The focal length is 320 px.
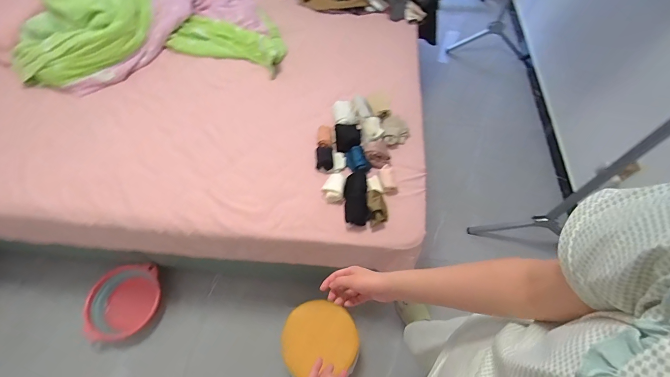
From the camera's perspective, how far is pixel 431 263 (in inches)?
57.24

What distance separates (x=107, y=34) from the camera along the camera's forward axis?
1082mm

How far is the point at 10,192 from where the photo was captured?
88.7cm

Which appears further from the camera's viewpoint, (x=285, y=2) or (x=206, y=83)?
(x=285, y=2)

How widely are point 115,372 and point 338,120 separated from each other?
1.234 meters

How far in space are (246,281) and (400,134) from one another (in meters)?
0.930

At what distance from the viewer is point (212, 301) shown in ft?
4.462

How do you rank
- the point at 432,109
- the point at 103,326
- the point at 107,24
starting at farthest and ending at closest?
the point at 432,109, the point at 103,326, the point at 107,24

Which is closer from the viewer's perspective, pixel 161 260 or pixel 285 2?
pixel 161 260

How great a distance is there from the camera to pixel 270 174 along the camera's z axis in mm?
985

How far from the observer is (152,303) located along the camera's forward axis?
1.267m

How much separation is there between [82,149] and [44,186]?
0.507ft

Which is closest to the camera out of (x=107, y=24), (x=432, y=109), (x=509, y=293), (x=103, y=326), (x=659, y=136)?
(x=509, y=293)

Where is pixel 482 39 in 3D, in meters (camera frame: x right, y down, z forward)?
(0.949, -0.959, 2.059)

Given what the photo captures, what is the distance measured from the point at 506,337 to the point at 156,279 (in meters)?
1.295

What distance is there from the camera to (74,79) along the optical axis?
111.2 cm

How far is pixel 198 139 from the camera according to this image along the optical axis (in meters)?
1.056

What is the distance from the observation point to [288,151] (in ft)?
3.335

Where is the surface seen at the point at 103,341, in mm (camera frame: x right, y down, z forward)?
(-865, 570, 1197)

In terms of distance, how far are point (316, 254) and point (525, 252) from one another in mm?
1071

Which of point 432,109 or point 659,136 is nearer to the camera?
point 659,136

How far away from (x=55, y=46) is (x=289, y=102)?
2.666ft

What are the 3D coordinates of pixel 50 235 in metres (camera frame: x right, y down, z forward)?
(-0.917, 0.153, 1.035)
